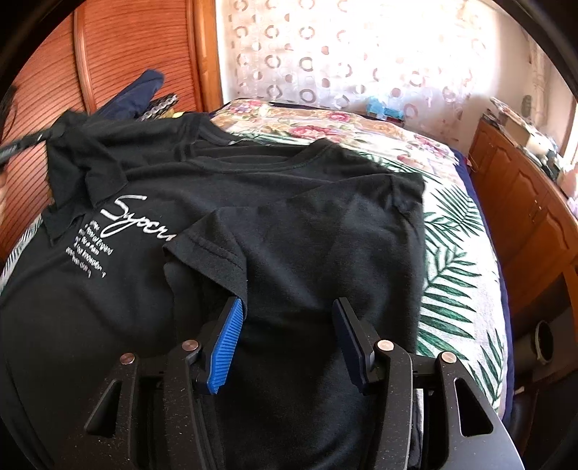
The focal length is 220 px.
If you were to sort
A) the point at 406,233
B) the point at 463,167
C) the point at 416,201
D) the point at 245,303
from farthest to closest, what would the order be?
1. the point at 463,167
2. the point at 416,201
3. the point at 406,233
4. the point at 245,303

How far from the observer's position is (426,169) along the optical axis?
0.745 meters

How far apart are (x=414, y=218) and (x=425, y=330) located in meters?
0.083

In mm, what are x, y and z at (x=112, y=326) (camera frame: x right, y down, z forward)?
(-109, 49, 102)

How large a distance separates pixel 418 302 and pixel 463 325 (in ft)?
0.209

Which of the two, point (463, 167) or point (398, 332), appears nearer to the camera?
point (398, 332)

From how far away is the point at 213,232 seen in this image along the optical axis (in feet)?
0.453

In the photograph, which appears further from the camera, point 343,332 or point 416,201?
point 416,201

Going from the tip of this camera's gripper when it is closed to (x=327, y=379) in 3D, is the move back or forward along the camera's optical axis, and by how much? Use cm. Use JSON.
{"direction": "back", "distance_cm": 3.1}

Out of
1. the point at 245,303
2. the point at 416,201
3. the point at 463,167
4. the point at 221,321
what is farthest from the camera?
the point at 463,167

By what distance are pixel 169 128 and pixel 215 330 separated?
0.268 m

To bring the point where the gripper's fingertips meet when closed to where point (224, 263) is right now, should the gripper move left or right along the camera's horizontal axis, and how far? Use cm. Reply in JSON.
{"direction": "left", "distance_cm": 3.7}

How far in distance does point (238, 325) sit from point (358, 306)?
0.211 feet

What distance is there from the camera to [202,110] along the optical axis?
107.6 cm

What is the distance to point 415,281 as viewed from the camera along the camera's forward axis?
122 mm

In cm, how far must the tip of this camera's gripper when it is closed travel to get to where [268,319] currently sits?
1.7

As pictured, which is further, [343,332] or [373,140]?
[373,140]

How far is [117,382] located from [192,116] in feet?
1.023

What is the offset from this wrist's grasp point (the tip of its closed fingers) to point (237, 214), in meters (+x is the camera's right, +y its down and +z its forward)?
(-0.036, -0.061, 0.026)

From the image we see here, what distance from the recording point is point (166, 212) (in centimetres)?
16.9

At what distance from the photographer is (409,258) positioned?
0.424 feet

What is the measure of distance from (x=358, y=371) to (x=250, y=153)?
0.229 metres

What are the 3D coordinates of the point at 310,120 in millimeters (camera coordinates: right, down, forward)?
(119, -645, 1000)

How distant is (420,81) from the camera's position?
109.5 centimetres

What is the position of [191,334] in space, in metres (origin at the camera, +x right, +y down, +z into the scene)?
(-0.052, 0.047, 0.108)

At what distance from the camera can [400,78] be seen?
116.5 centimetres

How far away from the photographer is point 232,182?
19.5 centimetres
